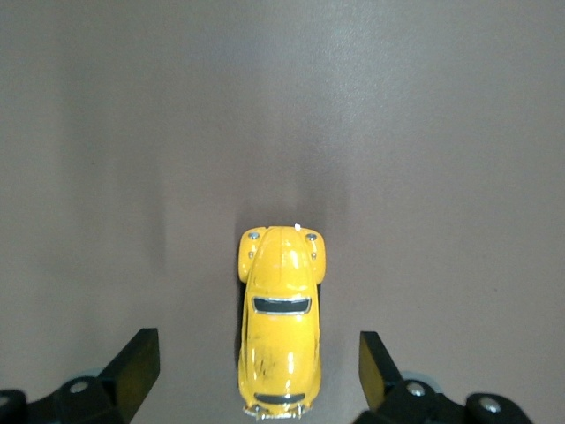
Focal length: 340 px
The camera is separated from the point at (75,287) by 0.197 metres.
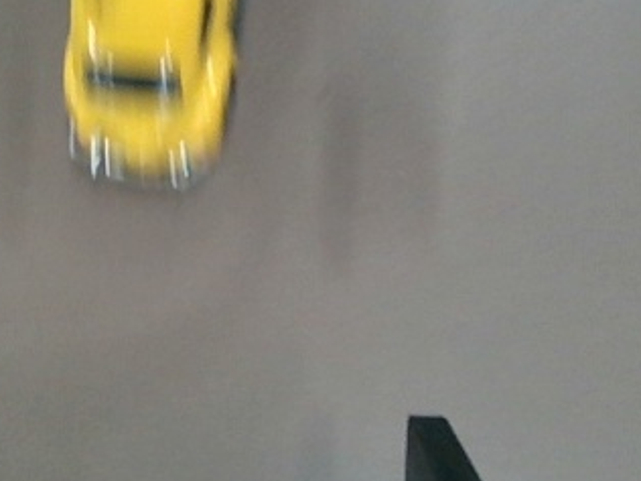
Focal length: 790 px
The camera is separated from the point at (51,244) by 0.229 metres.
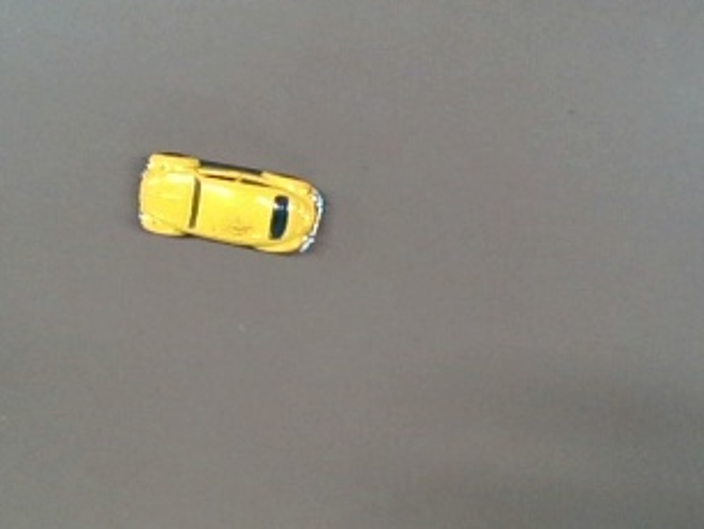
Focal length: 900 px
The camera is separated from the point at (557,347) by 0.566 metres.
